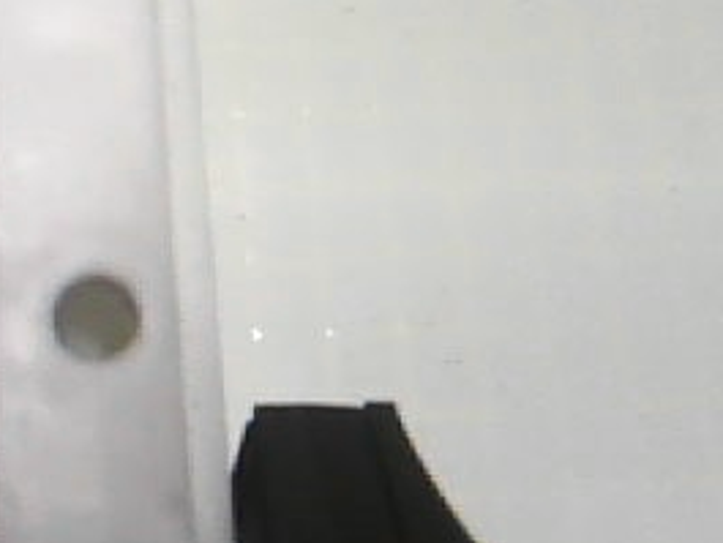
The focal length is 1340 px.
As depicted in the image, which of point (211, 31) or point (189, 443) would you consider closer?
point (189, 443)

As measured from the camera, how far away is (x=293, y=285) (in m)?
0.329

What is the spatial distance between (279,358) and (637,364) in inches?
3.21

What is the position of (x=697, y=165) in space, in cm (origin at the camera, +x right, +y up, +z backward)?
(8.1, 2.7, -35.3)

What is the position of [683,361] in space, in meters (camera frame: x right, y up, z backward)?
(0.073, -0.020, -0.334)

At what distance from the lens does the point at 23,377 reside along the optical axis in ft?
0.266

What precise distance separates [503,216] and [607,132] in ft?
0.118

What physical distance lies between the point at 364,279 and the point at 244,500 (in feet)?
0.765

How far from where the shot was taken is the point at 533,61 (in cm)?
35.2

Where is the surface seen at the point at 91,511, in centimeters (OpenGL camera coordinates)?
(-1.6, -1.4, -8.0)

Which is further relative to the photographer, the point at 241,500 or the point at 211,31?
the point at 211,31

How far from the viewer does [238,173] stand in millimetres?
333

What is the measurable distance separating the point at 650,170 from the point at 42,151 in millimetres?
280

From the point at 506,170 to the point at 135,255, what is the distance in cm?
26.4

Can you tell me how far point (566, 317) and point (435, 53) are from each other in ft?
0.239

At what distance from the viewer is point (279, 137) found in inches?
13.24

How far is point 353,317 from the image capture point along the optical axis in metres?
0.329

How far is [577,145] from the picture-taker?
0.347 meters

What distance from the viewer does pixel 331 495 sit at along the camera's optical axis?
95 mm

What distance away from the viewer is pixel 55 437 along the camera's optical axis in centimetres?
8.1

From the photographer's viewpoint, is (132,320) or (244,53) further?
(244,53)
